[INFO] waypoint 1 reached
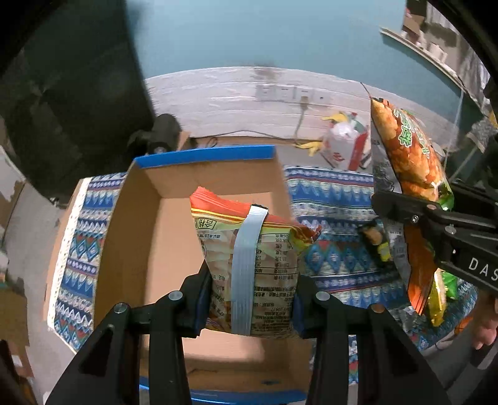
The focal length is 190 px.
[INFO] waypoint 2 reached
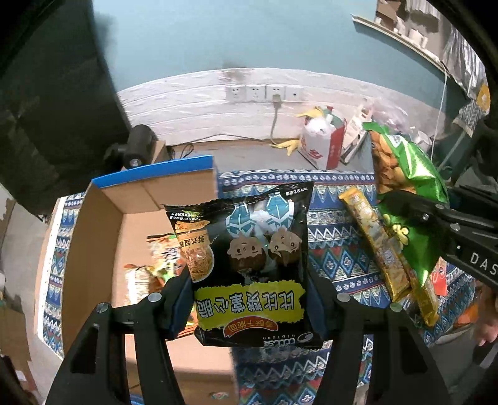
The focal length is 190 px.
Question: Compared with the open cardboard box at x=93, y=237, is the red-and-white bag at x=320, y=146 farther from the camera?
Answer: yes

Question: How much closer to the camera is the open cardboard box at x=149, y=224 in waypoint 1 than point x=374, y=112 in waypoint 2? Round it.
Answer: 0.35 m

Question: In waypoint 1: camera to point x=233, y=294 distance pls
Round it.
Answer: about 0.08 m

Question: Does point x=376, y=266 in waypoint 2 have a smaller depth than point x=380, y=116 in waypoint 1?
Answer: no

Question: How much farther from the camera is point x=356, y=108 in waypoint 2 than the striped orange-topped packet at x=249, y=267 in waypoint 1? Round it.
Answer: 0.65 m

